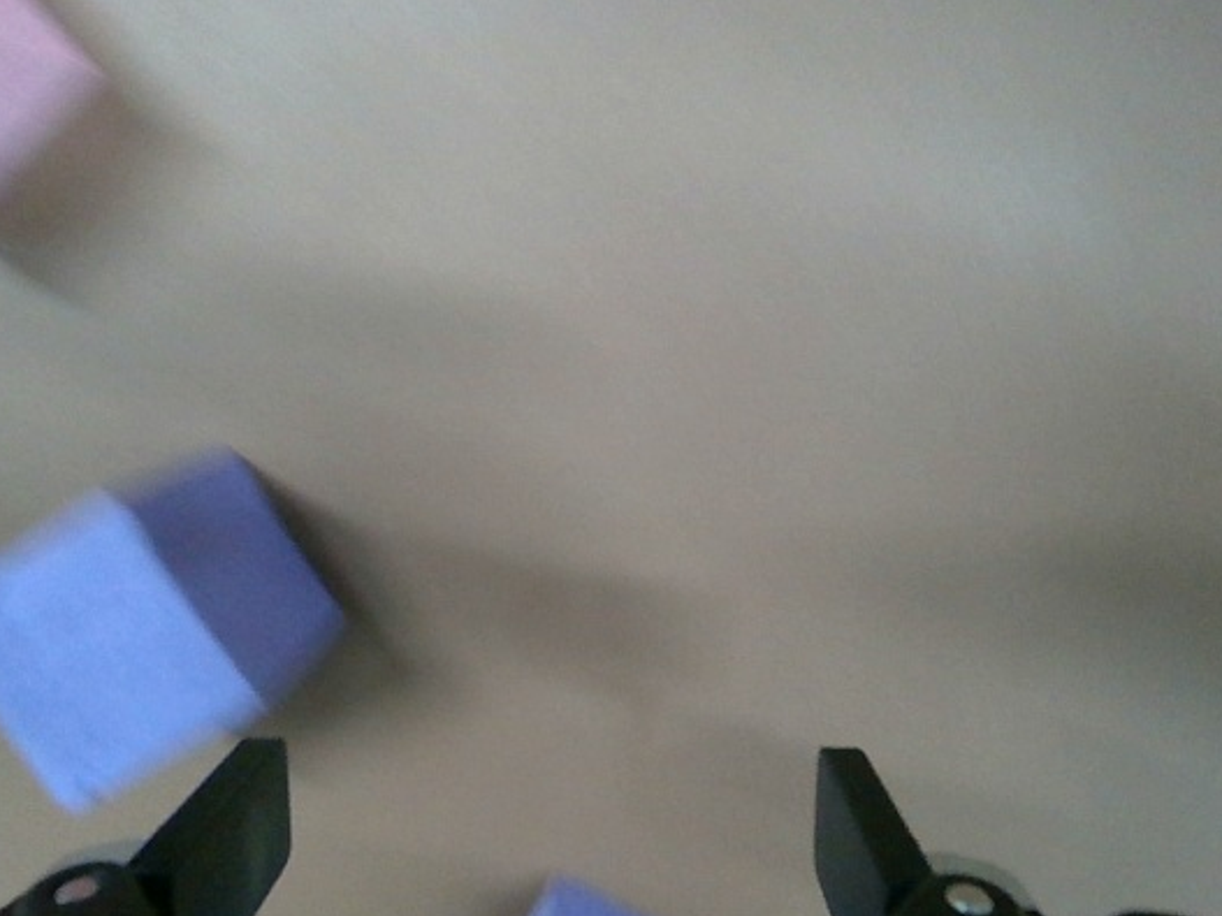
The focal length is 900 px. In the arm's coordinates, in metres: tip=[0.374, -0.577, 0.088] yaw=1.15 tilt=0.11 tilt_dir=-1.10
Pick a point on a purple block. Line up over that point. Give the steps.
Purple block: pixel (126, 629)
Going straight down, the gripper lands at: (597, 612)
Offset right in the picture ~ -0.106 m
Offset up in the picture ~ 0.014 m
Picture right, in the arm's axes = (cos(yaw), sin(yaw)) = (cos(1.15), sin(1.15)) = (0.408, 0.913)
Picture up, in the arm's axes = (-sin(yaw), cos(yaw)) = (-0.913, 0.408)
Move = offset right * picture right + offset up * picture up = -0.106 * (0.408, 0.913) + 0.014 * (-0.913, 0.408) = (-0.056, -0.091) m
Target = tip + move = (0.374, -0.577) + (-0.056, -0.091) = (0.318, -0.668) m
Length of the move = sqrt((-0.056)**2 + (-0.091)**2) = 0.107 m
Lined up already (within 0.02 m)? 0.107 >= 0.02, so no
